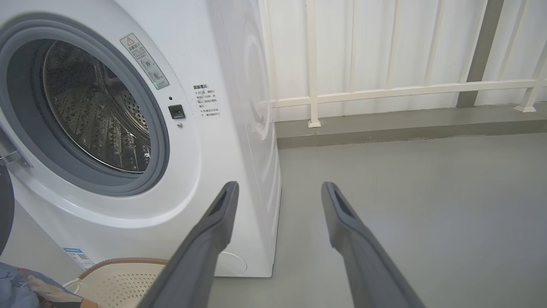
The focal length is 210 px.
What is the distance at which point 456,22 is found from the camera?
931 mm

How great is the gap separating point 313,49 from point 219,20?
0.807m

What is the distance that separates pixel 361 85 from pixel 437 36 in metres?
0.396

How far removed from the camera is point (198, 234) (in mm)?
71

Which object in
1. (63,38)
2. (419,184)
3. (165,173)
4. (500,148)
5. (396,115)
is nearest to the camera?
(63,38)

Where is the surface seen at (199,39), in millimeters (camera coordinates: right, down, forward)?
(-101, -154, 273)

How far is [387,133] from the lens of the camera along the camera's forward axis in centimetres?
105.7

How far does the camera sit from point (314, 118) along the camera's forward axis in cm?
113.7

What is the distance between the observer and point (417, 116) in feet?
3.735

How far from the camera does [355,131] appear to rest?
1.081 metres

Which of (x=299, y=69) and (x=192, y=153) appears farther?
(x=299, y=69)

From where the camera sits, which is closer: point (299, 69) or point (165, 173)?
point (165, 173)

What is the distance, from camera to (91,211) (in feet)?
1.552

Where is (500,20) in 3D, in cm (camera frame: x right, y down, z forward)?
(106.9, -63.3, 90.3)

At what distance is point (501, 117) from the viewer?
99.9 cm

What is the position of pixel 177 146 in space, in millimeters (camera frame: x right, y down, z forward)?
(-178, -13, 375)

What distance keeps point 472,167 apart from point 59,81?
4.487ft

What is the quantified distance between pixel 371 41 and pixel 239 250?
109.2cm

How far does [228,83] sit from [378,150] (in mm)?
905

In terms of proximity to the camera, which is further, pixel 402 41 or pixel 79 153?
pixel 402 41

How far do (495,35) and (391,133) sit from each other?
68.0 cm

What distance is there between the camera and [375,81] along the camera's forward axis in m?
1.092

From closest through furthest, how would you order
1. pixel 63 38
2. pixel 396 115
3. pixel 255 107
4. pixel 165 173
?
pixel 63 38
pixel 165 173
pixel 255 107
pixel 396 115
